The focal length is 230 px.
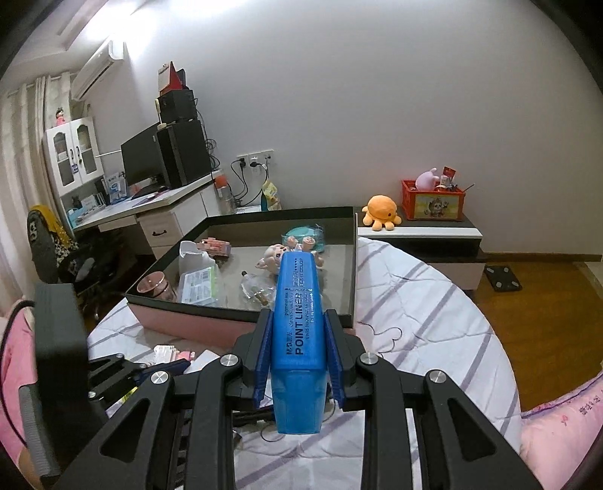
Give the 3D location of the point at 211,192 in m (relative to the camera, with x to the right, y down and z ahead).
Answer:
(-0.507, -0.390, 1.286)

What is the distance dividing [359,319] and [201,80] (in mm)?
1590

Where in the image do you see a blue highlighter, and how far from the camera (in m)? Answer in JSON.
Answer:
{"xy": [298, 339], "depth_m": 0.097}

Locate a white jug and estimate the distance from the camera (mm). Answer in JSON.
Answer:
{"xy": [194, 258], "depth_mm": 312}

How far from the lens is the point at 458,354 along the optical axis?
16.4 cm

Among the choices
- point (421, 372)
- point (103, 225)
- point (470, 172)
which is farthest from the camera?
point (103, 225)

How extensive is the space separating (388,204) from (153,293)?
39.85 inches

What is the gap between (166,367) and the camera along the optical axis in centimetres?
16.3

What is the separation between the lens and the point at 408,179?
1.162m

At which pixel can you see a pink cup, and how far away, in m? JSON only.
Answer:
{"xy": [155, 287], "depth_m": 0.250}

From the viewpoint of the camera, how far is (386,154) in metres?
1.121

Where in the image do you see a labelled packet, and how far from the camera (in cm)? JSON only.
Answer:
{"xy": [198, 288], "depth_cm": 26.3}

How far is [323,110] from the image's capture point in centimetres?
106.7

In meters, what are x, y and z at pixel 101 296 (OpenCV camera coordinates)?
(-1.606, 0.312, 1.395)

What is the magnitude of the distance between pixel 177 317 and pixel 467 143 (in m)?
1.496

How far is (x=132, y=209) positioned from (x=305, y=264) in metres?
1.313

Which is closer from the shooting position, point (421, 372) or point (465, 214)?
point (421, 372)

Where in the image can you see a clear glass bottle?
(256,290)

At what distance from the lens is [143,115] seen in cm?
123.5

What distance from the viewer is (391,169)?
45.68 inches

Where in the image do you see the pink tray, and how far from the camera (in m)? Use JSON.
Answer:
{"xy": [211, 326], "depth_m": 0.209}

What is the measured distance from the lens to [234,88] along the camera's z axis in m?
1.067

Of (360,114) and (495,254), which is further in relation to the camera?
(495,254)
